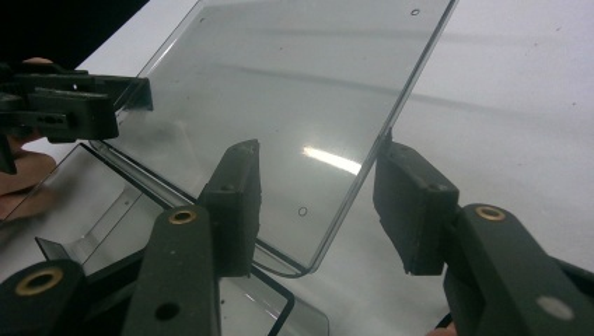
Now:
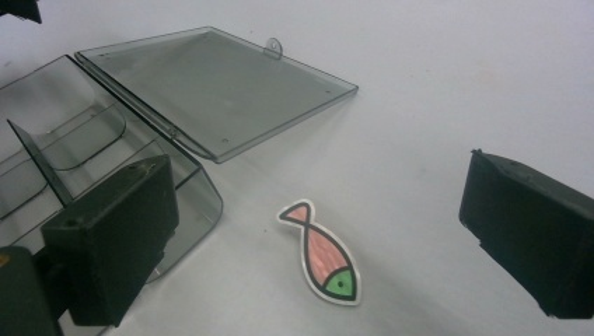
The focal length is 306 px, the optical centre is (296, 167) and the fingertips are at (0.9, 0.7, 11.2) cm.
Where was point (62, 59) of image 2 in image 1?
[77, 150]
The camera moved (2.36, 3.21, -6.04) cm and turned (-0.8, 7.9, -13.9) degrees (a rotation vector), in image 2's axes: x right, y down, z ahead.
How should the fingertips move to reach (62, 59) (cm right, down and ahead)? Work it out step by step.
Same point in image 1: (77, 150)
Lens distortion: small
Corrected for the turn = (77, 150) rotated by (0.8, -7.9, 13.9) degrees = (18, 80)
Parallax in x = 18 − 62 = -44 px
Pixels from centre = 18 − 296 = -278 px
Depth = (focal length × move right − pixels from centre × move ahead) / parallax = (306 × 2.36 − (-278) × (-6.04)) / (-44) = (722.16 − 1679.12) / (-44) = -956.96 / (-44) = 21.7 cm
Right of the camera ≈ -16.8 cm
Down from the camera ≈ -7.8 cm
Offset = (right, down, depth) − fingertips = (-16.8, -7.8, 21.7) − (0.9, 0.7, 11.2) = (-17.7, -8.5, 10.5) cm
Between the fingers? no
